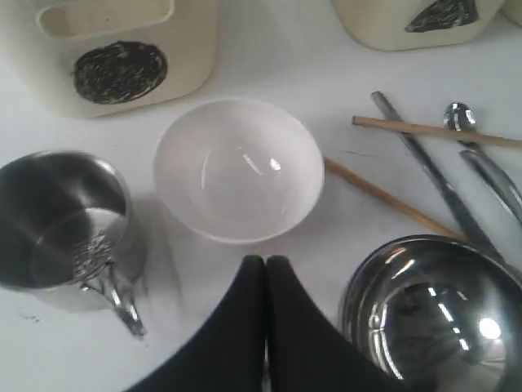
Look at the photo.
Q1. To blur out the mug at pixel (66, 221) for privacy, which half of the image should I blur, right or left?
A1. Left.

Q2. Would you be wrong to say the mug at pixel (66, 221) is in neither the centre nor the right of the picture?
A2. No.

